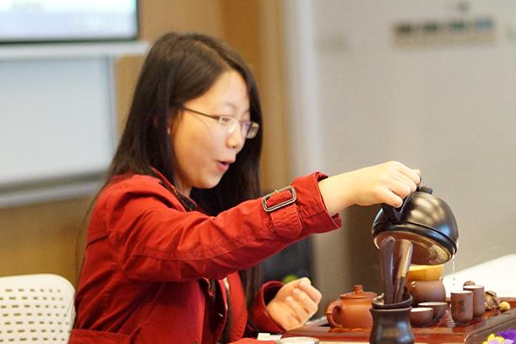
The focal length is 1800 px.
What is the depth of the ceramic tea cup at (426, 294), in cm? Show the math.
Edge pixels: (407, 290), (444, 287)
Physical size: about 5.6 cm
Size in the image = sqrt((444 - 407)^2 + (290 - 287)^2) = 37 px
Depth = focal length * physical size / size in the image = 1800 * 5.6 / 37 = 272.4 cm
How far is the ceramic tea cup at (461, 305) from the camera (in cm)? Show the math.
Edge pixels: (461, 290), (461, 324)
Physical size: about 4.9 cm
Size in the image = 324 - 290 = 34 px
Depth = focal length * physical size / size in the image = 1800 * 4.9 / 34 = 259.4 cm
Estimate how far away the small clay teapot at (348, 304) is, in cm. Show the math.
Edge pixels: (327, 307), (371, 307)
Physical size: about 6.5 cm
Size in the image = 371 - 327 = 44 px
Depth = focal length * physical size / size in the image = 1800 * 6.5 / 44 = 265.9 cm
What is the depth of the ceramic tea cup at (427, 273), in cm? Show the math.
Edge pixels: (408, 273), (443, 273)
Physical size: about 5.3 cm
Size in the image = 443 - 408 = 35 px
Depth = focal length * physical size / size in the image = 1800 * 5.3 / 35 = 272.6 cm
